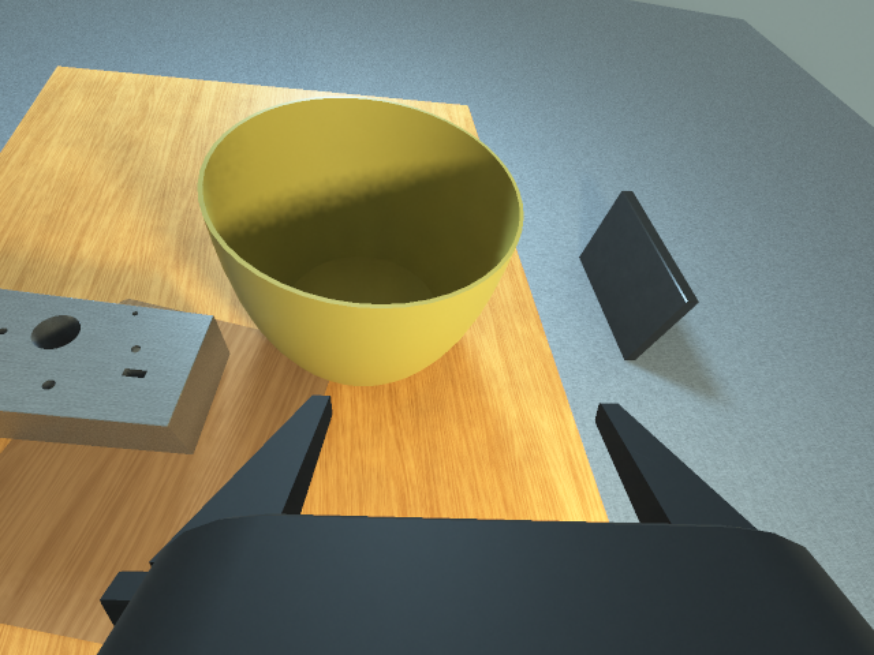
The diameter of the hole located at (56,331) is 3.2 centimetres.
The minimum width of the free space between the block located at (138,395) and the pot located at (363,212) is 2.7 centimetres.
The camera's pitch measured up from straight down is 36 degrees.
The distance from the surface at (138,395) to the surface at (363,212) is 28.1 centimetres.
